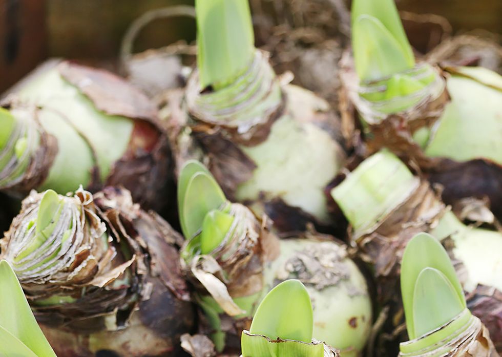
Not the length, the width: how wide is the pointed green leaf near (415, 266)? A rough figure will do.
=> 2 centimetres
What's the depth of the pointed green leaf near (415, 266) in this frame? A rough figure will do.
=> 36 centimetres
